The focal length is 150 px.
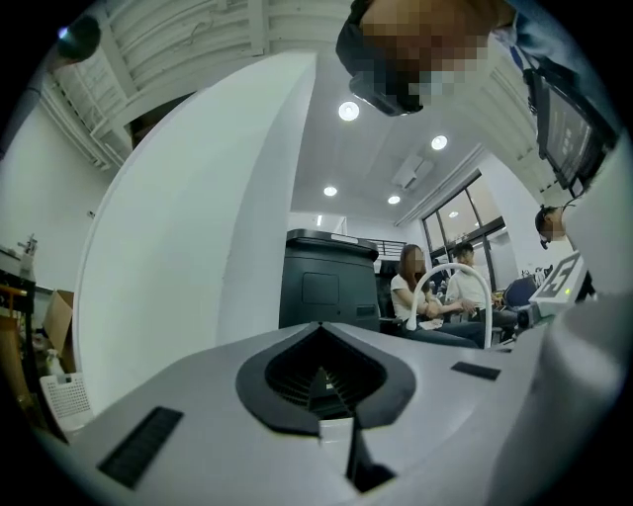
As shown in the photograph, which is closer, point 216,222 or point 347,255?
point 216,222

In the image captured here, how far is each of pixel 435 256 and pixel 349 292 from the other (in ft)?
16.877

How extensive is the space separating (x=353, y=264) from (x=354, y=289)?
100 mm

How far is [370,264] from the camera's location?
633 millimetres

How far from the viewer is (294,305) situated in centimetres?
46.9

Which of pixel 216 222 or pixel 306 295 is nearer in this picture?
pixel 216 222

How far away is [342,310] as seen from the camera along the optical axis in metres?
0.502

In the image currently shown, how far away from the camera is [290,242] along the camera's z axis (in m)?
0.537

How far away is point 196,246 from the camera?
14.8cm

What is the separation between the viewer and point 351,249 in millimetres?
592

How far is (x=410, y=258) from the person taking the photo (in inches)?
48.67

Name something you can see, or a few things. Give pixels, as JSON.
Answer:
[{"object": "smooth white column", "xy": [197, 217]}]

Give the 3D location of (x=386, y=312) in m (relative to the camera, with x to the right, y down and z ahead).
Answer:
(0.632, 0.560, 1.246)

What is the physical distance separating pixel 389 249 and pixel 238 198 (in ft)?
17.841

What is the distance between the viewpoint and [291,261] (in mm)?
517

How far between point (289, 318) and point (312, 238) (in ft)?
0.936

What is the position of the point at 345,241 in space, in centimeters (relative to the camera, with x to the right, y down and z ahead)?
(11.0, -4.1, 57.2)
